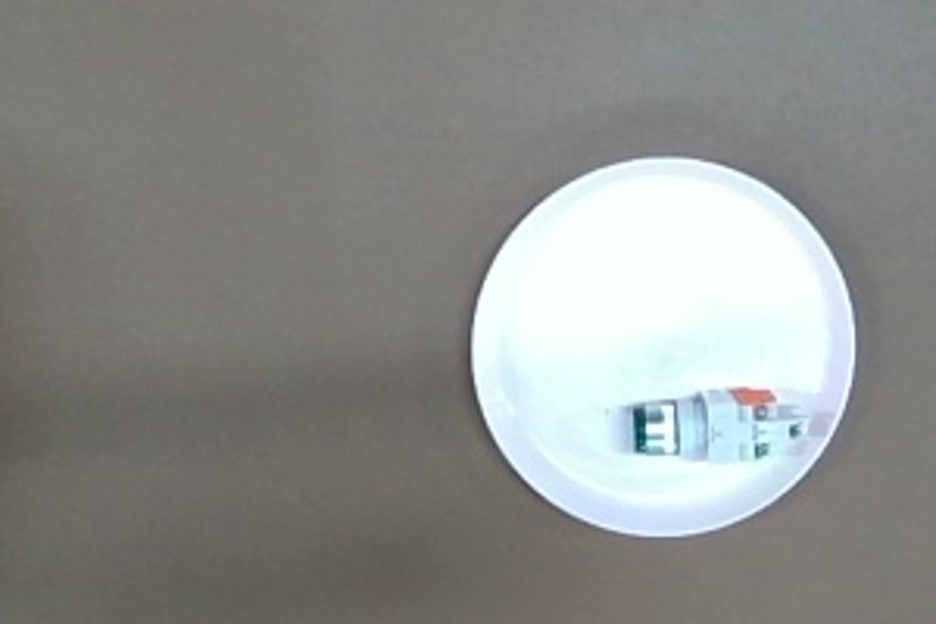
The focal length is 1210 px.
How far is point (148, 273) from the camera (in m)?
0.603
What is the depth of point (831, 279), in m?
0.579
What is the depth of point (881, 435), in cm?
60.3
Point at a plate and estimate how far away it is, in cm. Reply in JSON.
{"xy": [663, 279], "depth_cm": 58.9}
